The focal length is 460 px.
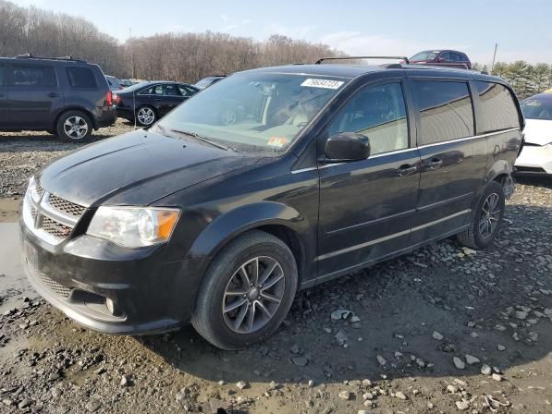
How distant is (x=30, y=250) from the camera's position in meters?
2.79

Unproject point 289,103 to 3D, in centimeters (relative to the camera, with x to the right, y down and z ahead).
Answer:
(11, -79, 344)

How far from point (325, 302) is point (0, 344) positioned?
2.24 m

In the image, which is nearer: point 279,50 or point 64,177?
point 64,177

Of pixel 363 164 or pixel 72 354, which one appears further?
pixel 363 164

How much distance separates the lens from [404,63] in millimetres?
4360

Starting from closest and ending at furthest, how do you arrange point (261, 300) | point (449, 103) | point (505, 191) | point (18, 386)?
1. point (18, 386)
2. point (261, 300)
3. point (449, 103)
4. point (505, 191)

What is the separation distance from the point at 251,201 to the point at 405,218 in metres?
1.60

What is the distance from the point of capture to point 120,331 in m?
2.49

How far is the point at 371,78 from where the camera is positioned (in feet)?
11.5

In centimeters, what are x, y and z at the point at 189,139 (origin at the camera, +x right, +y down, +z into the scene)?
(-64, -50, 338)

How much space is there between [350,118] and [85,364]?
2.38m

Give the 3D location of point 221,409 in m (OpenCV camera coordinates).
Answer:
(-0.28, 1.06, 2.39)

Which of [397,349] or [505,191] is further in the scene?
[505,191]

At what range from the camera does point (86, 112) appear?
10721 mm

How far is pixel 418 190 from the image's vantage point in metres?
3.79

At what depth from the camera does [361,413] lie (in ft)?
8.18

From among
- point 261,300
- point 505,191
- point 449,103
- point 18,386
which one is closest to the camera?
point 18,386

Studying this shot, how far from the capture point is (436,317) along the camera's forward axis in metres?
3.53

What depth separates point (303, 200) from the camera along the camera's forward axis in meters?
2.98

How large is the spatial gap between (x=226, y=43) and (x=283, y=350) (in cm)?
7232

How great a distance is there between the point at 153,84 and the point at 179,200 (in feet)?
42.1

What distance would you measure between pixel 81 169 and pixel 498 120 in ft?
13.5
